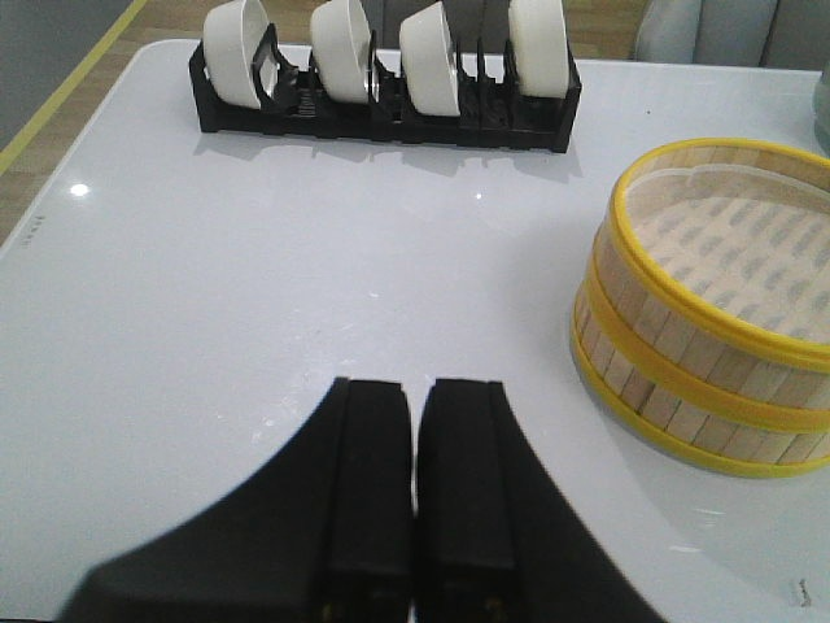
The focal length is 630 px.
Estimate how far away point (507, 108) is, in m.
0.715
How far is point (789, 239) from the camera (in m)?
0.469
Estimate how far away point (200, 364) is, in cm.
47.4
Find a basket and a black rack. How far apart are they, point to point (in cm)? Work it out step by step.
Basket: pixel (702, 323), depth ≈ 36.5 cm
Black rack: pixel (499, 117), depth ≈ 70.2 cm
Gap across the image ≈ 21.7 cm
Depth gap = 70.2 − 36.5 = 33.7 cm
Total distance = √(gap across the image² + depth gap²) = √(21.7² + 33.7²) = 40.1 cm
